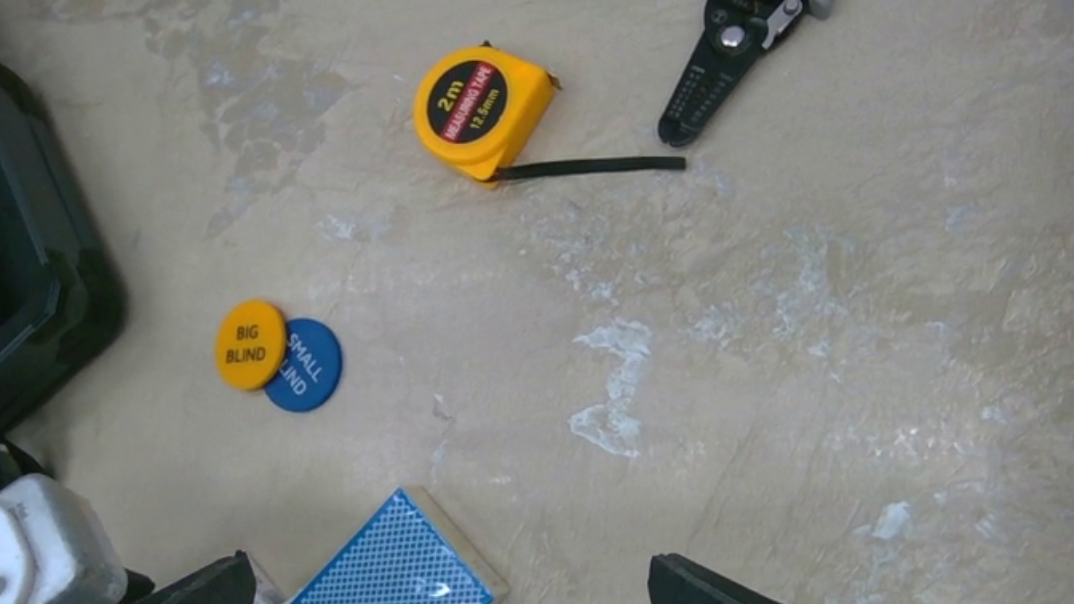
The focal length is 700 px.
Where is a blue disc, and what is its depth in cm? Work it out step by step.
Location: (301, 387)
Edge pixels: (293, 410), (322, 324)
Size in pixels = √((322 − 293)² + (410 − 324)²) = 91 px
Real size ≈ 4.7 cm
Distance from the camera = focal length × real size ÷ size in pixels = 700 × 4.7 ÷ 91 = 36.2 cm
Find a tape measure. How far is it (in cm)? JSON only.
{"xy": [485, 95], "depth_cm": 31.7}
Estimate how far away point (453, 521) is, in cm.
32.4
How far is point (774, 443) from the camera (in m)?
0.278
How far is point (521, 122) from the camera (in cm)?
31.5
